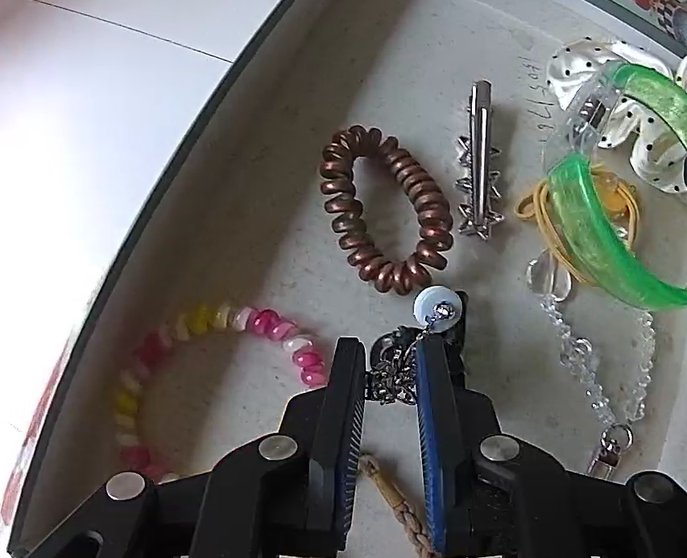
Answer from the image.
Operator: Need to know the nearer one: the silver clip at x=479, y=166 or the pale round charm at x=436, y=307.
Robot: the pale round charm
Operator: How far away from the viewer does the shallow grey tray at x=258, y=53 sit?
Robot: 15.8 cm
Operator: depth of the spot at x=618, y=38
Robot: 19.2 cm
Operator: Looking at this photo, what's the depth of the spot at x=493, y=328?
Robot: 16.9 cm
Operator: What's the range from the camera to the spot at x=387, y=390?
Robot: 13.7 cm
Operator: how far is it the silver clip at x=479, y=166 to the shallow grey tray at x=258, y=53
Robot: 9.0 cm
